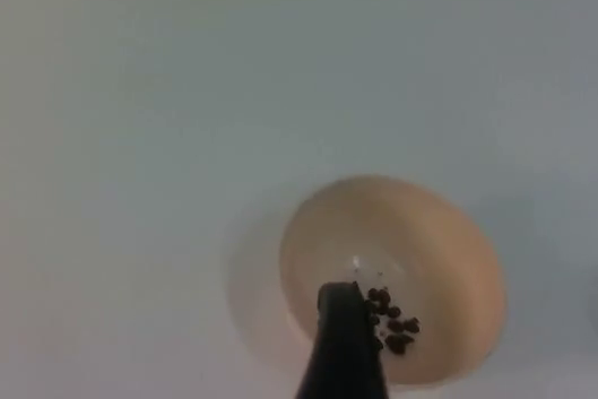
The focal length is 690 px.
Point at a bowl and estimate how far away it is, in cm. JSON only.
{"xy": [381, 232], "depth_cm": 50.8}
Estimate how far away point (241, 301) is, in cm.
49.2
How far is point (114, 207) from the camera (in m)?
0.53
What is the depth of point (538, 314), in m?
0.51
